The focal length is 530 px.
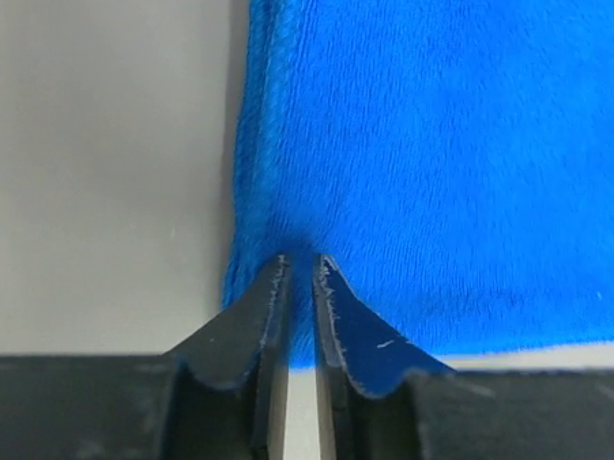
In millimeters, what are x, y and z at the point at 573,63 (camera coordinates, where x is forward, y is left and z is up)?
(159, -81, 51)

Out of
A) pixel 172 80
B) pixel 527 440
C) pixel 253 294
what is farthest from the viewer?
pixel 172 80

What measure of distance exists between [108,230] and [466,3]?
0.116 m

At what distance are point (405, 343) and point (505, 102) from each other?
0.328ft

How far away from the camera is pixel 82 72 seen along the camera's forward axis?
12.7 cm

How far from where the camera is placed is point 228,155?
0.480 ft

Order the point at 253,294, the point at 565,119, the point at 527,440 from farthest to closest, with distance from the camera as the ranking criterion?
the point at 565,119 > the point at 253,294 > the point at 527,440

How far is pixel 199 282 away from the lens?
0.156 m

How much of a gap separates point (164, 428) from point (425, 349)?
153mm

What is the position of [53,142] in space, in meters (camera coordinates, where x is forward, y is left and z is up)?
(0.130, 0.063, 0.022)

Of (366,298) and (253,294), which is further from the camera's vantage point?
(366,298)

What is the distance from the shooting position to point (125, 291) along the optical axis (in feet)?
0.490

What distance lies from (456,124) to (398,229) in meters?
0.035

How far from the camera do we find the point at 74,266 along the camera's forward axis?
0.142 metres

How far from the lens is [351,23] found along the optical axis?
0.449ft

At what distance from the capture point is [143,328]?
155mm

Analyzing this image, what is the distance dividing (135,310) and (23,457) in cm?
12.6

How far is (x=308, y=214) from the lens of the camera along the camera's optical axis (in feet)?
0.501

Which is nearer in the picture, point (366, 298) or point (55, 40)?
point (55, 40)

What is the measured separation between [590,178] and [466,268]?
0.051 meters

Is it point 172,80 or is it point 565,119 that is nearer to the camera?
point 172,80

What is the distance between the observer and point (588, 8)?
15.4 centimetres

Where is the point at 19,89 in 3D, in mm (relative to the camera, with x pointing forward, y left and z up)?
(124, 69, 34)
